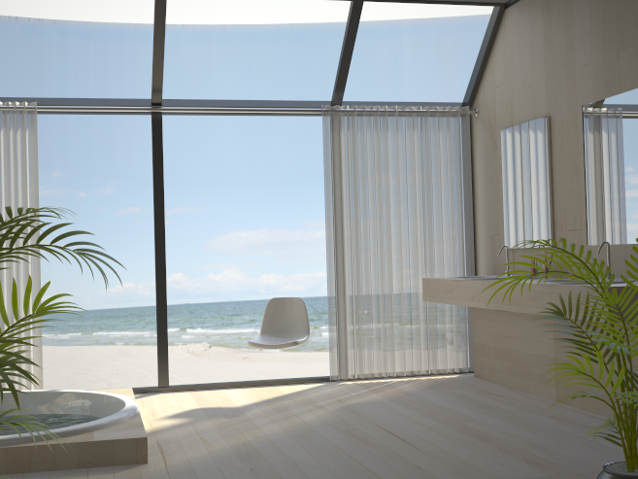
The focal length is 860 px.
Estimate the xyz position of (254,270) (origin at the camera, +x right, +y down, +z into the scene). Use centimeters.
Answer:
(-125, 60, 1669)

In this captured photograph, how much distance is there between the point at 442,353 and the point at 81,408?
2.81 m

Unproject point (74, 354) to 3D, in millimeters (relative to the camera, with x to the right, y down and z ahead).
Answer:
(-4569, 2140, 15874)

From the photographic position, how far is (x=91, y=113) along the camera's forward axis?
6.18 metres

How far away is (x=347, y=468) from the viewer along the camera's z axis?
390 centimetres

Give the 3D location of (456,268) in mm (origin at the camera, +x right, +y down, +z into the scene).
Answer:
(1066, 226, 6717)

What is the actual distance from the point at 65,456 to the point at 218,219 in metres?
12.8

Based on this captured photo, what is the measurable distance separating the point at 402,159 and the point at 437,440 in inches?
108

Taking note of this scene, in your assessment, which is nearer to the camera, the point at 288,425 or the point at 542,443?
the point at 542,443

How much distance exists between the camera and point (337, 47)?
16.9 m

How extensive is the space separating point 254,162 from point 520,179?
1102 cm

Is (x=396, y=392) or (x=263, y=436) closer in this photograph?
(x=263, y=436)

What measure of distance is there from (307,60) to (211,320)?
5402 mm

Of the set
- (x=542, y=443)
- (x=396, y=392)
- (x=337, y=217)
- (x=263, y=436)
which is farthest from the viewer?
(x=337, y=217)

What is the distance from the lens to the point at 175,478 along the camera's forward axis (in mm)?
3783

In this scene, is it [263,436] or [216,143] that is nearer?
[263,436]

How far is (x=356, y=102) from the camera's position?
672 centimetres

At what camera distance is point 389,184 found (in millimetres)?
6593

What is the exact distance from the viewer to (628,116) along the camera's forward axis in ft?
16.2

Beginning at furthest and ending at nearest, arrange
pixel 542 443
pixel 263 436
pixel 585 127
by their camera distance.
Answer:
pixel 585 127
pixel 263 436
pixel 542 443

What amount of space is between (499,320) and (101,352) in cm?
1131

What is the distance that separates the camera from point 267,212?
54.9ft

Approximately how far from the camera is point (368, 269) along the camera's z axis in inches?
258
